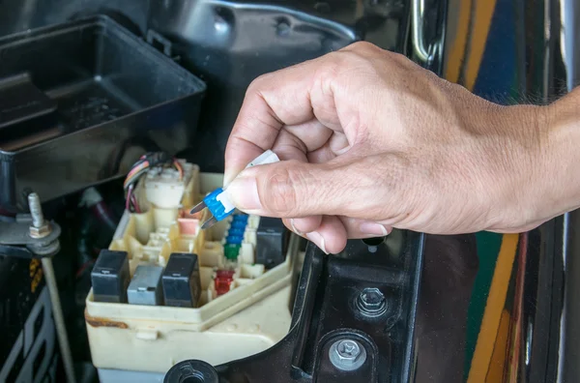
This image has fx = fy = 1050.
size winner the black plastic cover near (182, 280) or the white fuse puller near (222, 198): The white fuse puller.
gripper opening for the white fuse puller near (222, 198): 0.5 inches.
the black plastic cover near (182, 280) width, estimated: 0.8 inches.
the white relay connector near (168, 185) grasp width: 1.4 inches.
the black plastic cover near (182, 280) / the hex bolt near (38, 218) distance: 3.5 inches.
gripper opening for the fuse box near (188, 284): 4.6 inches.
